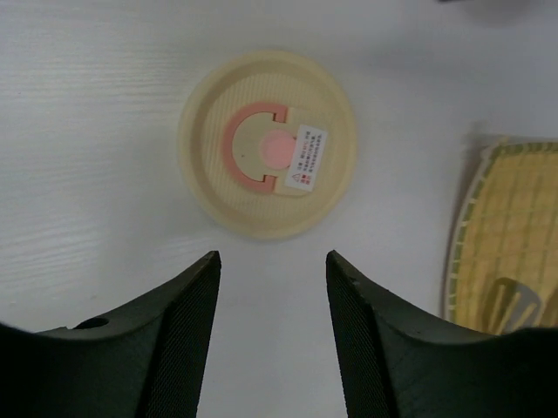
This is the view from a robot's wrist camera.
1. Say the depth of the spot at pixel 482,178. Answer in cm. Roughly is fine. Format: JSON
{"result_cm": 27}
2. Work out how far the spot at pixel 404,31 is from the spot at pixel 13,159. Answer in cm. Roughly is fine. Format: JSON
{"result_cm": 26}
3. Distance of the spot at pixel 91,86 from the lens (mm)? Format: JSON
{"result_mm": 186}
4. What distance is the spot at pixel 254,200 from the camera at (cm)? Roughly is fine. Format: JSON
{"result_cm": 22}
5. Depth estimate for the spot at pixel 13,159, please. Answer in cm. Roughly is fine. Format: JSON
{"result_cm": 18}
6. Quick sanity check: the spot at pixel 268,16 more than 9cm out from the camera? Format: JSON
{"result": true}
